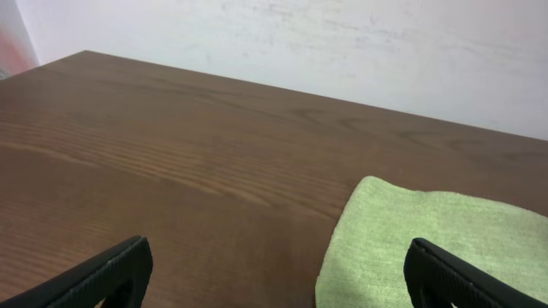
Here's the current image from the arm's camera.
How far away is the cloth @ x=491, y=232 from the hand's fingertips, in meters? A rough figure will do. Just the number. 0.37
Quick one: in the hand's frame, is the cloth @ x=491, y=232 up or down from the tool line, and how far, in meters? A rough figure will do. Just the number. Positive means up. -0.16
